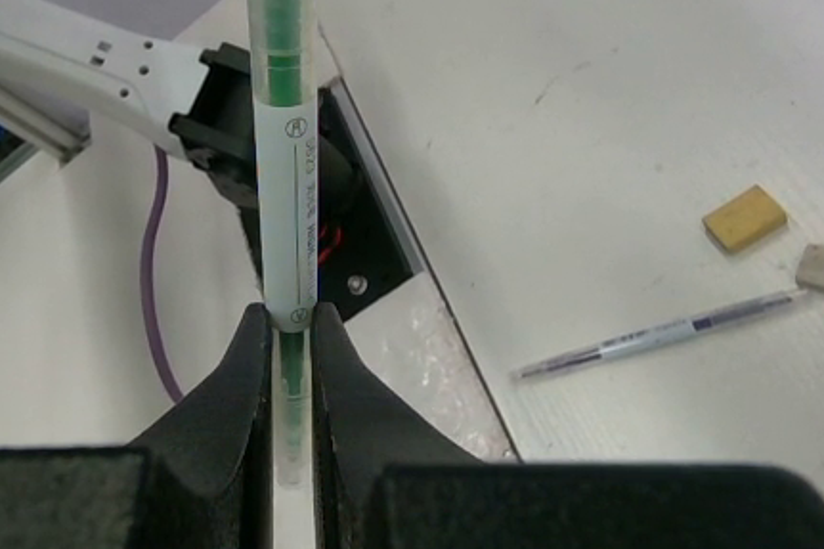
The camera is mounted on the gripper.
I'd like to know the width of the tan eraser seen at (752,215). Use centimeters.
3.3

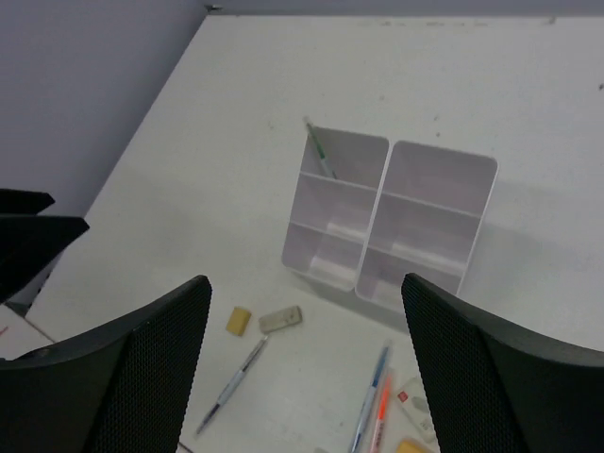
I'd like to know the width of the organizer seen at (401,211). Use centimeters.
19.5

